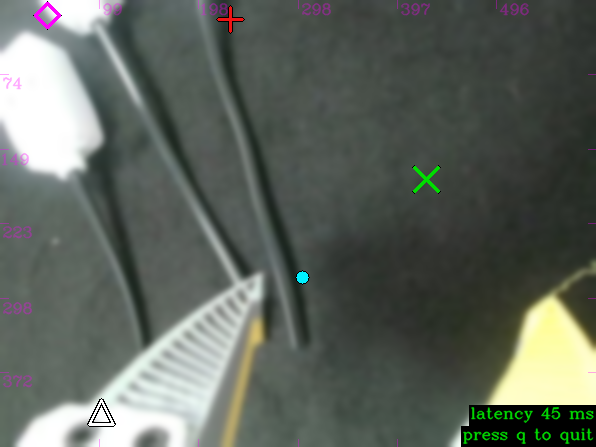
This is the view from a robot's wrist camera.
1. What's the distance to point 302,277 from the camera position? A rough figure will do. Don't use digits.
fifteen centimetres
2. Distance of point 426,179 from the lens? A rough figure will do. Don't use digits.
fourteen centimetres
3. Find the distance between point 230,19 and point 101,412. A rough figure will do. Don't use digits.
fourteen centimetres
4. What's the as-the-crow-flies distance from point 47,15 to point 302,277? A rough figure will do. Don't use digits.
fifteen centimetres
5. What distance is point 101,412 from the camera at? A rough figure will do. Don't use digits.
seven centimetres
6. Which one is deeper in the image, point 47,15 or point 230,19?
point 47,15
